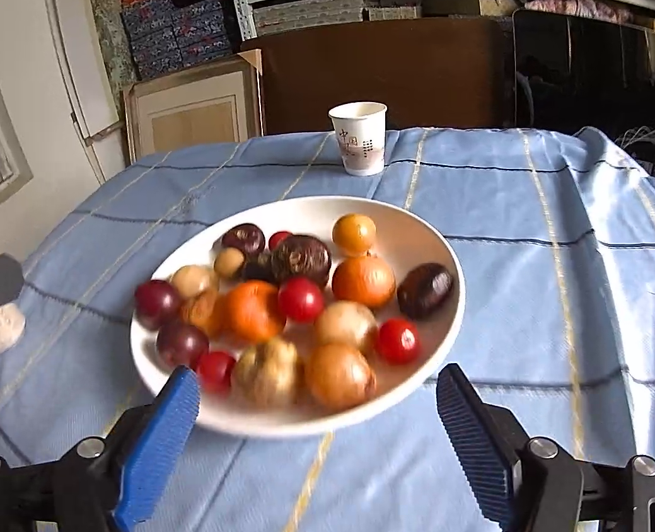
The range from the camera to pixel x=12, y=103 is 0.952 m.
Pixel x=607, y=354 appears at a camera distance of 0.214 m.
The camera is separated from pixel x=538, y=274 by 0.302 m.
